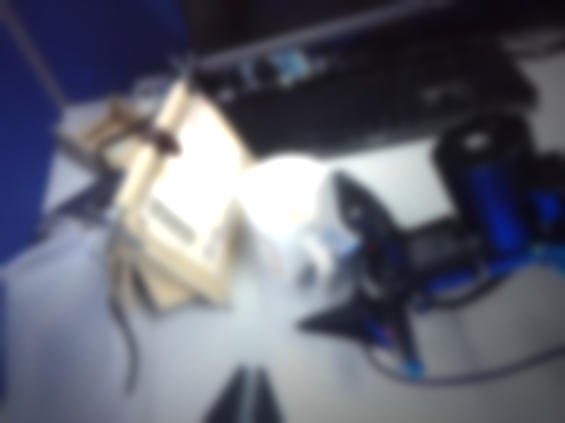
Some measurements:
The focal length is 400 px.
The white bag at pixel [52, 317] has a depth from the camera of 0.391m.
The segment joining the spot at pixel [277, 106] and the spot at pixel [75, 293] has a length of 0.339m.
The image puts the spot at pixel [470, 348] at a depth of 0.372m.
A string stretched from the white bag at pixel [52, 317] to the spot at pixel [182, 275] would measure 0.142m.
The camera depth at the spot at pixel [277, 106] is 0.557m.
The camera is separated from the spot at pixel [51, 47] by 0.587m.
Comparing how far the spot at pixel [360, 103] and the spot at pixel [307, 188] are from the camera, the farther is the spot at pixel [360, 103].
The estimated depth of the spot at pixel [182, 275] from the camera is 0.365m.
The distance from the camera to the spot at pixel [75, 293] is 0.405m.
